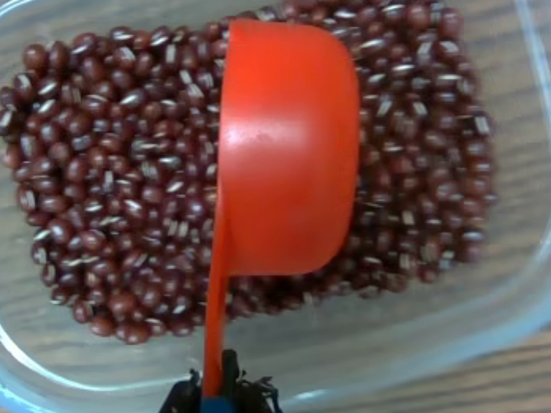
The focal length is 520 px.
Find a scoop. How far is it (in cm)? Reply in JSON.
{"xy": [290, 90], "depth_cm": 10.0}
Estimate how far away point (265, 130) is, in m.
0.098
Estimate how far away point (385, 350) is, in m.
0.185
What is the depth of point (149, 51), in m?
0.150
